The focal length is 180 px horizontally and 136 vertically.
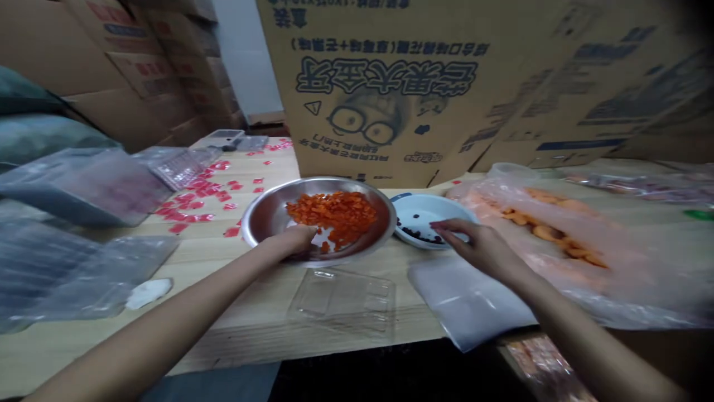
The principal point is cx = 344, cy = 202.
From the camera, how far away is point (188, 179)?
68.5cm

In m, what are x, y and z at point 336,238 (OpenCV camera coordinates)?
(-0.022, 0.131, 0.481)

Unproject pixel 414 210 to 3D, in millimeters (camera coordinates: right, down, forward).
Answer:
(223, 33, 561)

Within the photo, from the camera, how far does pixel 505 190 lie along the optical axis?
46.7 centimetres

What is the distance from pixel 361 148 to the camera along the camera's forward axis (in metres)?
0.514

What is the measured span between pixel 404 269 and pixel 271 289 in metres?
0.297

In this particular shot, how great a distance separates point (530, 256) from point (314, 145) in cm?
62.4

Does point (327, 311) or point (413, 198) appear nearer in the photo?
point (327, 311)

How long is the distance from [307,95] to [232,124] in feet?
5.730

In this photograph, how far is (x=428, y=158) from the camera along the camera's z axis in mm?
551

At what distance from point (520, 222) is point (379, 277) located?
510 millimetres

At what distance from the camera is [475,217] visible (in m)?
0.477

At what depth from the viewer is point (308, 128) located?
45.8 centimetres

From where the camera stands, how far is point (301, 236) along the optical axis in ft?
1.074

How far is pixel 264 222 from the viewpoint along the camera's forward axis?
433mm

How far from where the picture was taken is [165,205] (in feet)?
1.936

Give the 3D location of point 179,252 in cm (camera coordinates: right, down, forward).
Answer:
(-42.2, 17.1, 44.9)

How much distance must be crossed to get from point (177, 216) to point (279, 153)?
1.875 ft

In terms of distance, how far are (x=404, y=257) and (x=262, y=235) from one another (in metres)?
0.351
